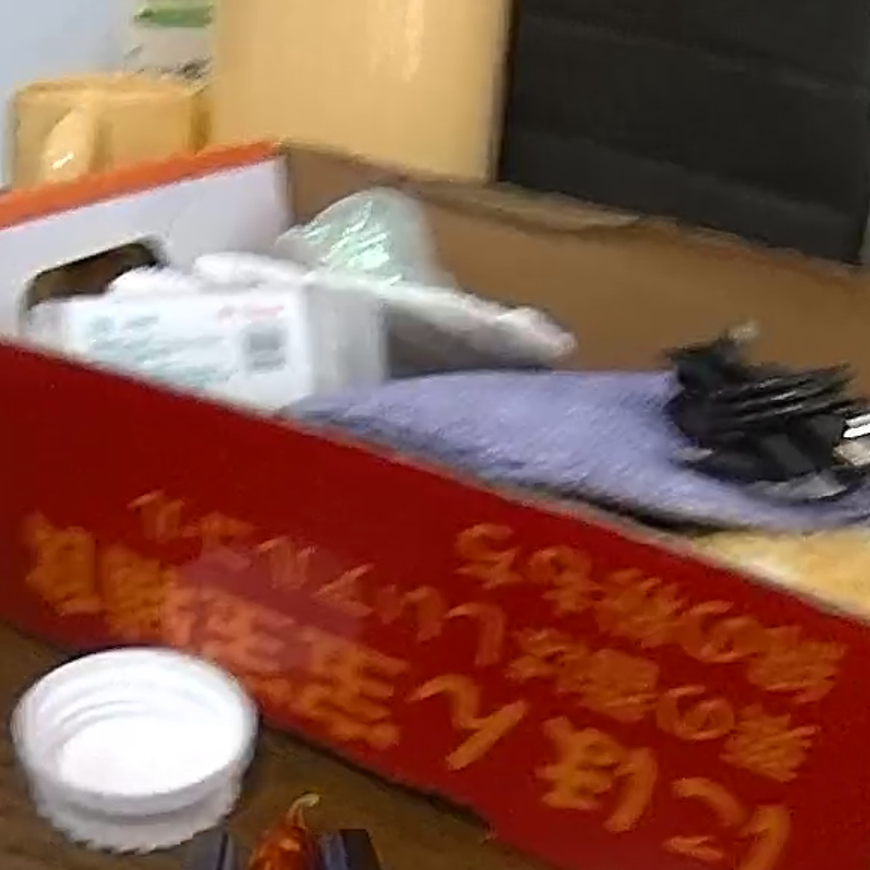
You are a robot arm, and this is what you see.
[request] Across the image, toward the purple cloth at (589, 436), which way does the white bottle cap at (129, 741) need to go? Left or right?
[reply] right
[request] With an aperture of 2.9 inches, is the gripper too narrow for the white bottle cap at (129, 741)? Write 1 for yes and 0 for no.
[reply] 0
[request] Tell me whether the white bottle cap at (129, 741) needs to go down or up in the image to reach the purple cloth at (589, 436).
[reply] up
